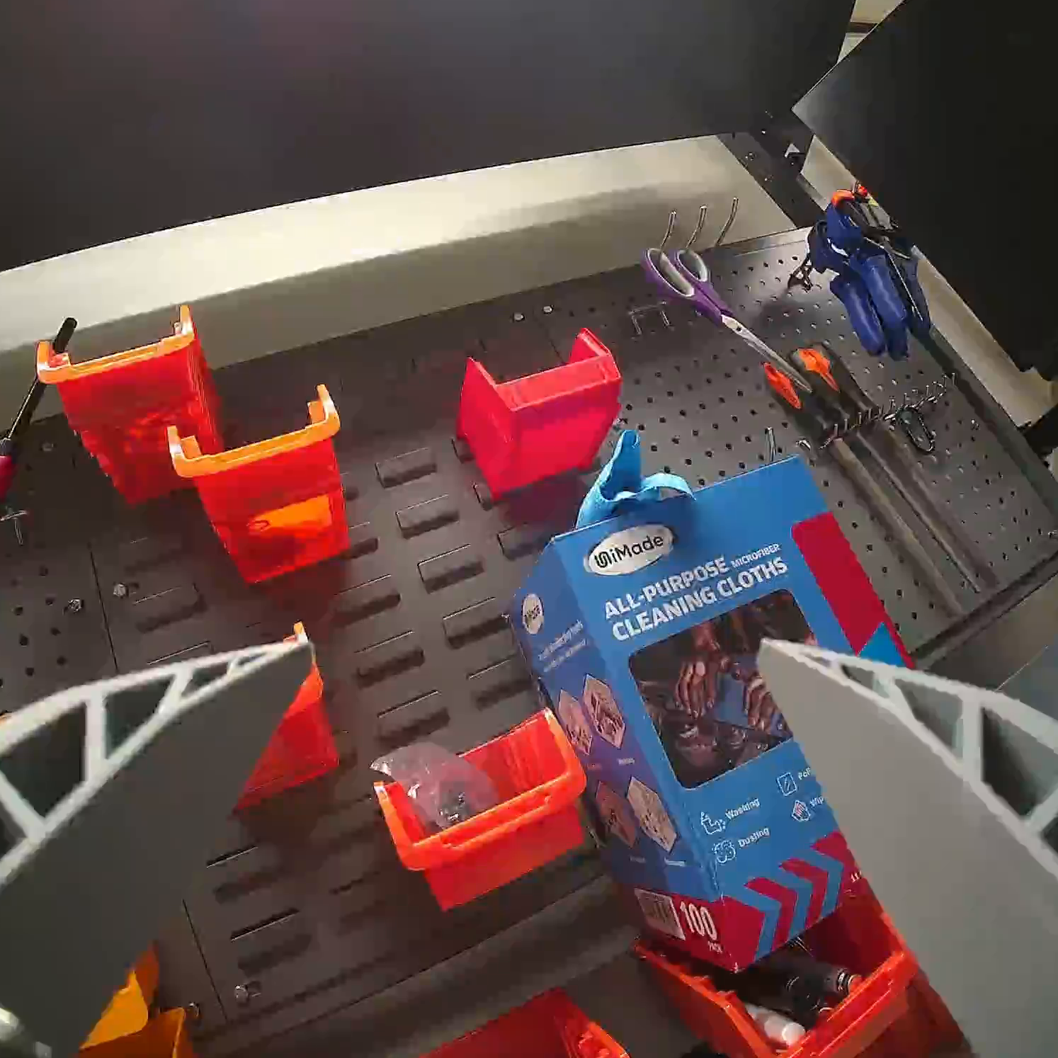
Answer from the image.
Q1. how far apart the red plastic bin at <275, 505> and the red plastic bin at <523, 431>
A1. Looks like 7.4 inches.

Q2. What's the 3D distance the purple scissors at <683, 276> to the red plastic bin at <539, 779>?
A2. Around 18.7 inches, point to point.

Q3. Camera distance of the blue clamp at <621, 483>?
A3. Close to 17.8 inches.

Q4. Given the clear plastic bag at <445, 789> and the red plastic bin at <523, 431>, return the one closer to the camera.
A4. The clear plastic bag sits closer.

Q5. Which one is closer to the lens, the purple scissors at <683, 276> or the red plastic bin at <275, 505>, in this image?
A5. The red plastic bin is closer.

